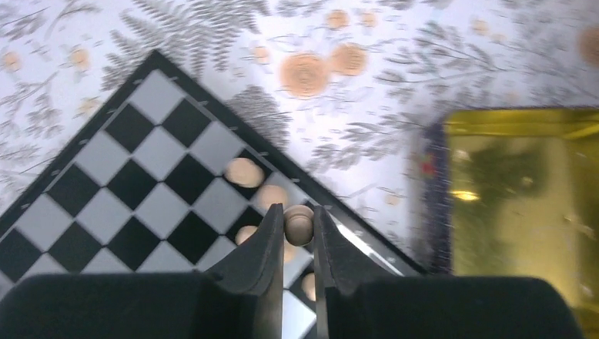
The distance between the camera and pixel (357, 106) comes out to 28.0 cm.
From where the picture was taken, pixel (71, 149) is about 26.1 cm away.
In this image, the depth of pixel (46, 162) is roughly 27.6 cm.
Out of pixel (349, 256) and pixel (122, 190), the one further from the camera is pixel (122, 190).
Along the camera's viewing axis, pixel (533, 208) is 26.7 cm out.
Relative to the camera, pixel (562, 126) sits at a depth of 26.9 cm.
